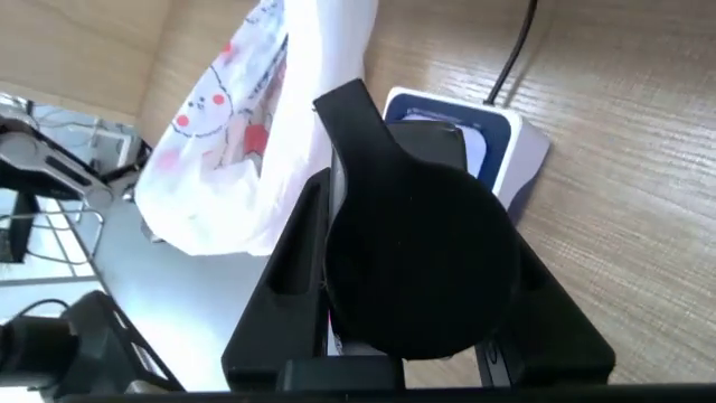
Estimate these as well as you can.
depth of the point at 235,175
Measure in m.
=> 0.412 meters
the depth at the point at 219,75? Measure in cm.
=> 39.1 centimeters
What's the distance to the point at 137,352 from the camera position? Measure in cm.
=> 45.8 centimeters
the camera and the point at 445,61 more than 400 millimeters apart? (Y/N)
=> N
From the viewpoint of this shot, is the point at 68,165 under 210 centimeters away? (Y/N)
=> Y
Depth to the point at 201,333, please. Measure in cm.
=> 173.2 centimeters
